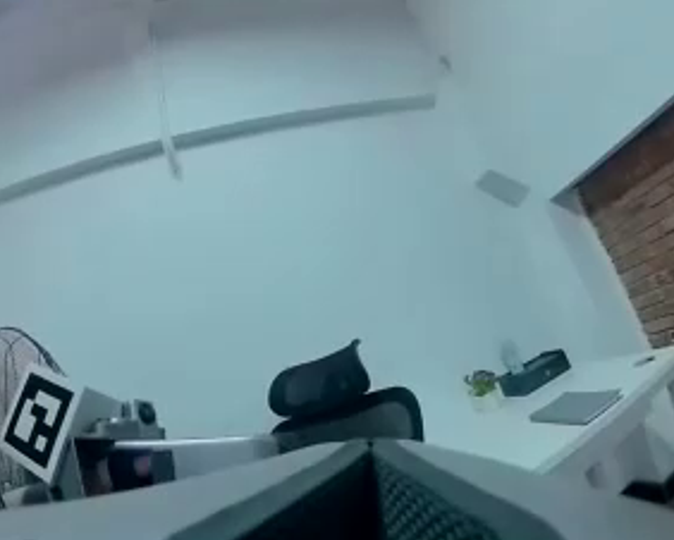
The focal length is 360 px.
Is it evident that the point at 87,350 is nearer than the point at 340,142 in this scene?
Yes

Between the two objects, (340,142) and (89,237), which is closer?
(89,237)

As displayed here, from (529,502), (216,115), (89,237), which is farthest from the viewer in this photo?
(216,115)

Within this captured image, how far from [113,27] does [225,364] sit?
1697 mm

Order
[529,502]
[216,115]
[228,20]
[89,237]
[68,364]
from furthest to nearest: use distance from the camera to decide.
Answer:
[228,20] > [216,115] > [89,237] > [68,364] > [529,502]

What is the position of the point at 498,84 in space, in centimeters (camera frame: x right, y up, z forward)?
(71.0, 83.2, 140.1)

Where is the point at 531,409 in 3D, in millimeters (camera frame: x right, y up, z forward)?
(558, -417, 931)

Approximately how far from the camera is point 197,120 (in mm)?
1352

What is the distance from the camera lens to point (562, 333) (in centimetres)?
132.3

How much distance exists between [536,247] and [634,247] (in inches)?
16.21

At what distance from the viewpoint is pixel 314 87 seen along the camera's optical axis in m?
1.489

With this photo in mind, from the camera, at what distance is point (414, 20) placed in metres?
1.773

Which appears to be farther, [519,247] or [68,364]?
[519,247]

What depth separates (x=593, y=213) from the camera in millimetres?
1301

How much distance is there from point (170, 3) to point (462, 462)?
222.9 cm

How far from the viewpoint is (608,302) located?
1227 mm

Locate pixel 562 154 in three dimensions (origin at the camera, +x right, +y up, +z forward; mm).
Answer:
(881, 455, 1214)

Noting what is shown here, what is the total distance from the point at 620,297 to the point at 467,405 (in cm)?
80.2

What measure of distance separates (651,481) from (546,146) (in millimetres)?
1467

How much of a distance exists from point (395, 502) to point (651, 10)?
137.0cm

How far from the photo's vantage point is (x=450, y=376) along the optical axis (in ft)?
3.986

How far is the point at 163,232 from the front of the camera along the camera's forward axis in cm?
124.3

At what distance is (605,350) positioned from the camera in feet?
3.917
